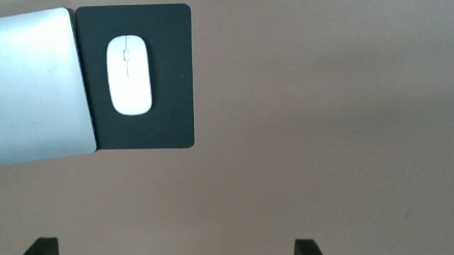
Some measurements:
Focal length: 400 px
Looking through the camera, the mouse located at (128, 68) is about 56.9 centimetres away.
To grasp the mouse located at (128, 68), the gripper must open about 6.0 centimetres.
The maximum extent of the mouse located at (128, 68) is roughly 11.6 centimetres.
